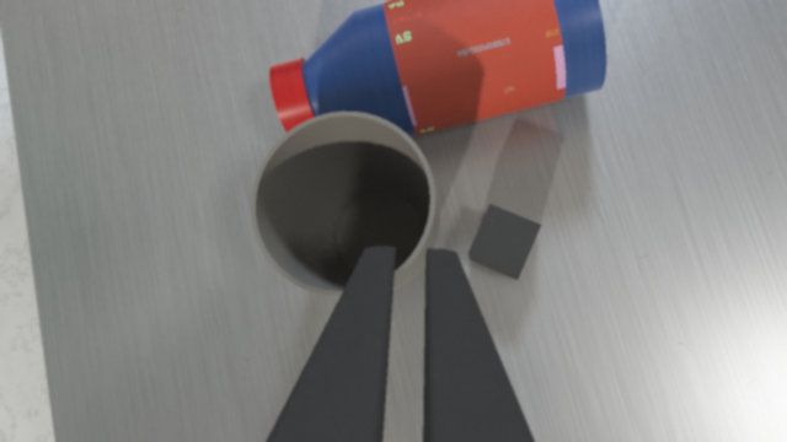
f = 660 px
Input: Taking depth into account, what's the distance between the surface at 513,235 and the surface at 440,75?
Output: 6.6 centimeters
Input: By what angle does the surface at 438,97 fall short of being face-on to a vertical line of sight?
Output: 53°
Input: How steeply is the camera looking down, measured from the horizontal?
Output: 77°
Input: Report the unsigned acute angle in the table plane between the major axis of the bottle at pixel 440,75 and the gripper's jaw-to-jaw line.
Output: 15°
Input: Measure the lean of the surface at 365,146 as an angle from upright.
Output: 5°
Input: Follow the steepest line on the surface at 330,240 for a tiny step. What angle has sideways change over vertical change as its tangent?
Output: 19°
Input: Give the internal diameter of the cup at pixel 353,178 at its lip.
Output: 5.7 centimeters
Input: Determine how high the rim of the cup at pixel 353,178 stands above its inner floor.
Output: 7.1 centimeters
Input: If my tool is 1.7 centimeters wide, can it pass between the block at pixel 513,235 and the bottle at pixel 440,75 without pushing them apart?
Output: Yes
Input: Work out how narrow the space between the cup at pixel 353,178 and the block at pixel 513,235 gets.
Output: 1.3 centimeters
